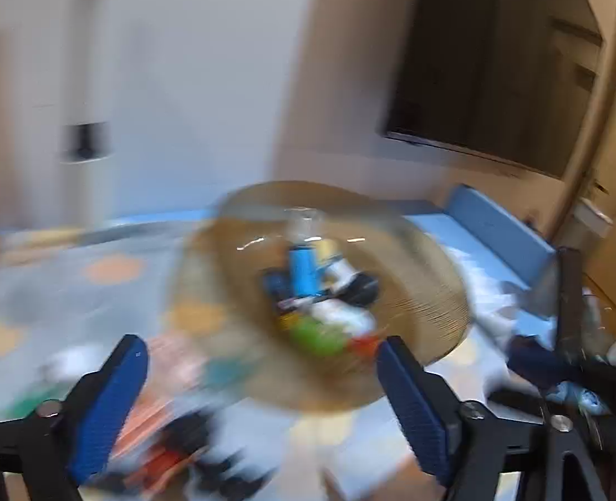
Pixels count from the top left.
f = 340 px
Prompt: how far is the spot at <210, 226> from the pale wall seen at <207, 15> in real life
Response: approx 9.2 inches

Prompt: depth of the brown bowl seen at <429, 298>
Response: The camera is 14.2 inches from the brown bowl seen at <429, 298>.

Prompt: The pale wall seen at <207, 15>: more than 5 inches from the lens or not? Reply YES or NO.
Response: YES.

